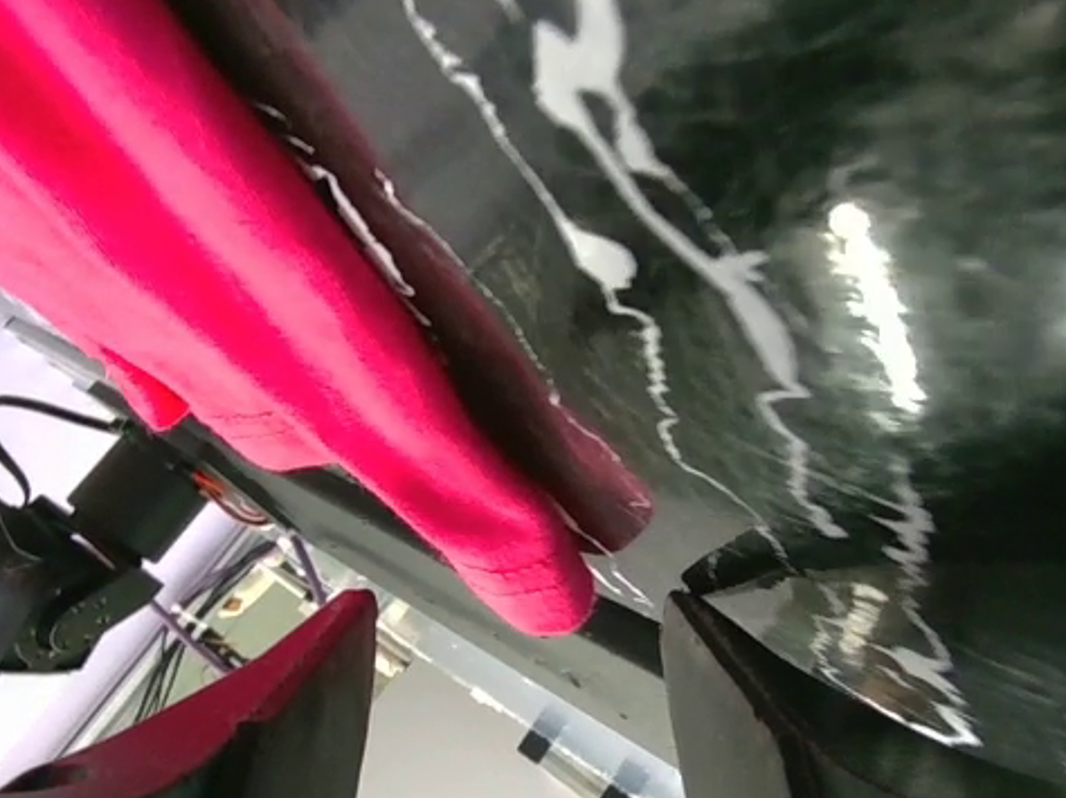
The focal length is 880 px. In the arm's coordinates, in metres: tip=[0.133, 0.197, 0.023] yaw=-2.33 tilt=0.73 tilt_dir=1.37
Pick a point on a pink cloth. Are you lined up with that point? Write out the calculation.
Pink cloth: pixel (12, 86)
Going straight down, the gripper lands at: (530, 586)
Gap right in the picture ≈ -0.070 m
Gap up in the picture ≈ 0.070 m
Picture right, in the arm's axes = (cos(yaw), sin(yaw)) = (cos(-2.33), sin(-2.33)) = (-0.688, -0.725)
Picture up, in the arm's axes = (-sin(yaw), cos(yaw)) = (0.725, -0.688)
Move = gap right · picture right + gap up · picture up = -0.070 · (-0.688, -0.725) + 0.070 · (0.725, -0.688) = (0.099, 0.003) m
New position = tip + move = (0.133, 0.197) + (0.099, 0.003) = (0.232, 0.200) m
Length of the move = √(0.099² + 0.003²) = 0.099 m
Lined up (within 0.02 m)? 0.099 ≥ 0.02, so no
